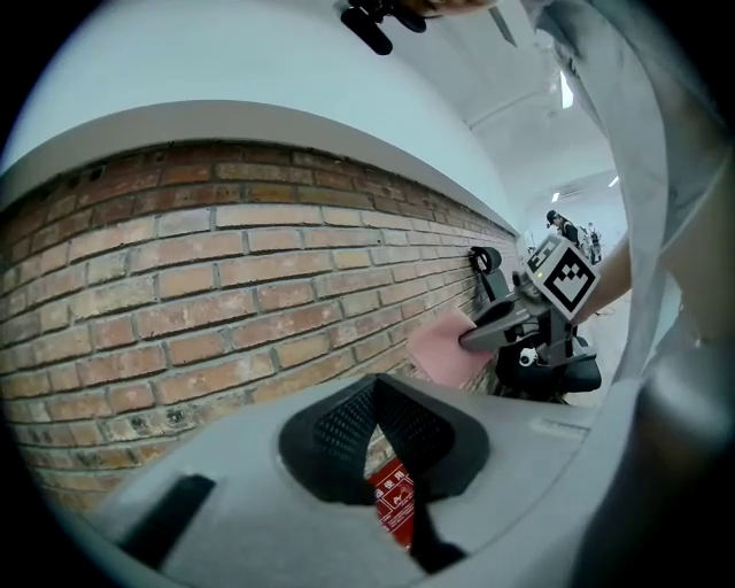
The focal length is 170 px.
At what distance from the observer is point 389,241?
531 mm

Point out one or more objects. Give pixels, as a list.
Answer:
- box (395, 507)

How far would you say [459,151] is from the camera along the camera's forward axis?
2.752 feet

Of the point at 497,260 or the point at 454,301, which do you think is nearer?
the point at 454,301

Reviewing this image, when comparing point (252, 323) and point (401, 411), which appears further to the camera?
point (252, 323)

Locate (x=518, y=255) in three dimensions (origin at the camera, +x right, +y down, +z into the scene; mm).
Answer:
(2699, -654, 2558)

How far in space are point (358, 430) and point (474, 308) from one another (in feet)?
3.199

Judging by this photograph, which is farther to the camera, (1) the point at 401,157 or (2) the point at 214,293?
(1) the point at 401,157

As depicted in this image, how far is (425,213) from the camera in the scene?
692 millimetres

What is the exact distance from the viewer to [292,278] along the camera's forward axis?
0.343 m

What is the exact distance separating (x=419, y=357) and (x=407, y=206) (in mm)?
571

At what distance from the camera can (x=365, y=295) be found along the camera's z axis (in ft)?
1.465

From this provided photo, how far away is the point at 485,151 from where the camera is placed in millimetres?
1846

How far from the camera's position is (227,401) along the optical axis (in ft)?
0.753

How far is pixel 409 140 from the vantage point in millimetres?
450

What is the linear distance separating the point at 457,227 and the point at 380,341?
0.802 m

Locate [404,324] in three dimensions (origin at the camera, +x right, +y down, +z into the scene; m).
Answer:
(0.106, 0.102, 0.518)

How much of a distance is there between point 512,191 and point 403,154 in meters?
3.585
